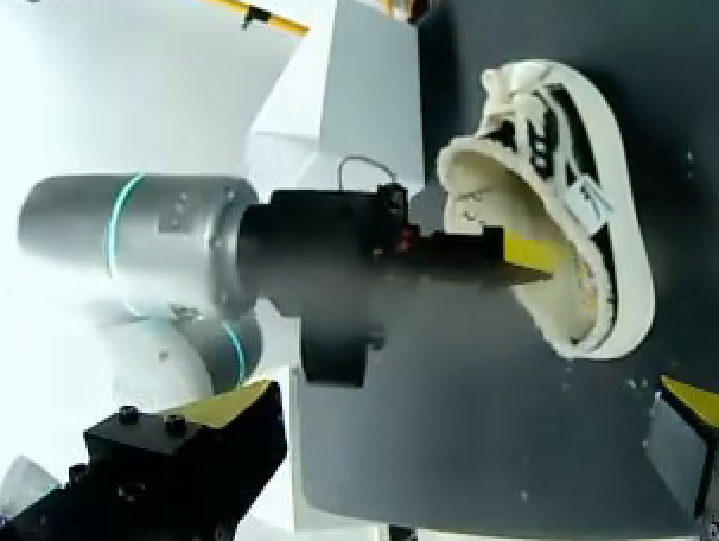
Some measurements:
the point at (231, 520) or the point at (518, 193) farther away - The point at (518, 193)
the point at (418, 312) or the shoe at (575, 162) farther away - The point at (418, 312)
the point at (625, 24) or the point at (409, 179) farther away - The point at (409, 179)
the point at (338, 164) or the point at (603, 433) farther away - The point at (338, 164)
